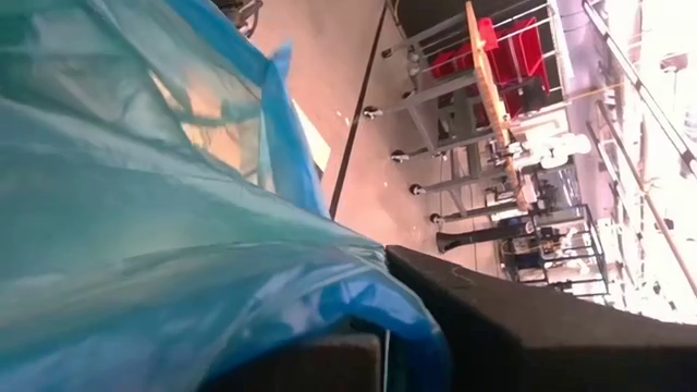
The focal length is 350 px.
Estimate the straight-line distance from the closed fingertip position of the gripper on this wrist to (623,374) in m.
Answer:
0.077

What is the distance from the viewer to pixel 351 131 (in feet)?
9.073

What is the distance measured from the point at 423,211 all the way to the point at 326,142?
175.9 cm

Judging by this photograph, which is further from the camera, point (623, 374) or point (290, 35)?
point (290, 35)

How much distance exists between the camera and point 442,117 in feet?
11.954

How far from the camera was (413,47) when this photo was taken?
4.093 m

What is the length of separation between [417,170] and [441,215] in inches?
25.86

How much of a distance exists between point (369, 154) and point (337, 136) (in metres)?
0.497

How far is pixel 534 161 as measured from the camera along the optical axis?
10.432 feet

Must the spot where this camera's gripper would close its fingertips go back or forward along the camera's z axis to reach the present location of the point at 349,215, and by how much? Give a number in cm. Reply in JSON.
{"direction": "forward", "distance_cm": 234.8}

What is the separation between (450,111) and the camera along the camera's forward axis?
3.608 m

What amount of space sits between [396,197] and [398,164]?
0.375 meters

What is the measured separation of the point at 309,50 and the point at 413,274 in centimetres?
261.1

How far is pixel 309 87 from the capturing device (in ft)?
7.751

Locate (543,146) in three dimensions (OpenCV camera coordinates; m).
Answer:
(1.713, -0.452, 3.091)

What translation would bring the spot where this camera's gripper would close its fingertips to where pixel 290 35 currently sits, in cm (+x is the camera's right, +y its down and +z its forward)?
(-39.6, -107.2, 216.9)

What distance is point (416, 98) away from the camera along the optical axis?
3055mm

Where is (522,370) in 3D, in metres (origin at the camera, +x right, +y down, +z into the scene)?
(0.017, 0.017, 0.035)

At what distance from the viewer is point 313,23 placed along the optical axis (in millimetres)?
2563

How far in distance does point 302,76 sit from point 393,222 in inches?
56.90

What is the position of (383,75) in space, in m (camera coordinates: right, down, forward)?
(0.347, -1.239, 3.574)

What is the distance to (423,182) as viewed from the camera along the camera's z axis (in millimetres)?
3883
